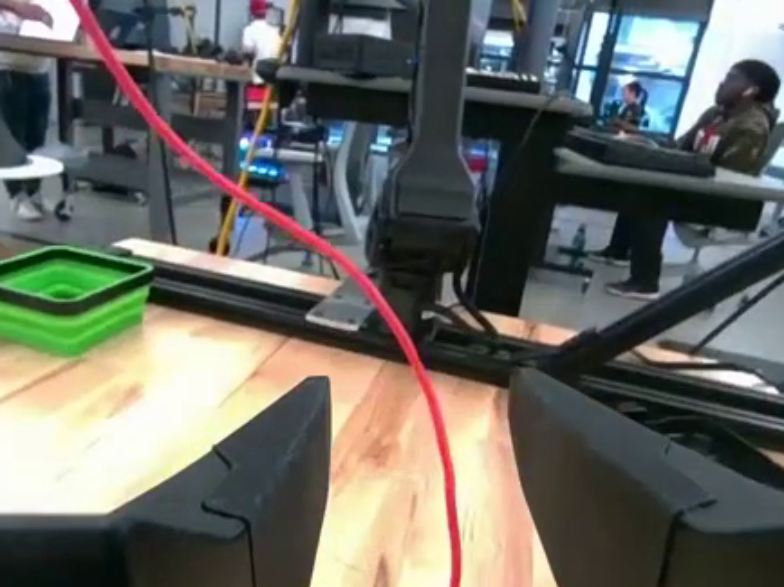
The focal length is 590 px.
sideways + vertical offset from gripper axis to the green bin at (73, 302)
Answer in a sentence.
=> The gripper should go 23.0 centimetres to the left and 9.5 centimetres down.
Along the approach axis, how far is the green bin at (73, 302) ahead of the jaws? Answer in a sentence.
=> I'd say 31.4 centimetres.
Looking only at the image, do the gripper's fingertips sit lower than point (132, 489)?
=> No.
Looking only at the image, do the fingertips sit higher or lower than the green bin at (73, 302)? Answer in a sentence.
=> The fingertips are lower in the image.
